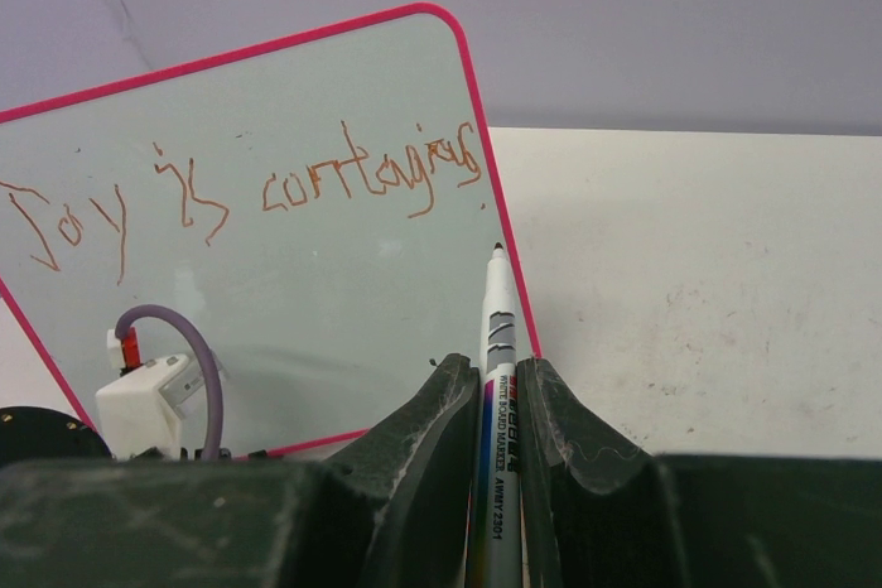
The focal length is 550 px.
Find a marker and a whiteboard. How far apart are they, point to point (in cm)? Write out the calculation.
Marker: at (493, 544), depth ≈ 10.0 cm
Whiteboard: at (256, 188), depth ≈ 35.8 cm
Offset in the image plane ≈ 20.0 cm
Depth offset = 35.8 - 10.0 = 25.8 cm
Straight-line distance = √(offset in the image plane² + depth offset²) = √(20.0² + 25.8²) = 32.6 cm
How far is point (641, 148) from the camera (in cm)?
62.7
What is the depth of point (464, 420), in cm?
10.3
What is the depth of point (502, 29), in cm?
60.6
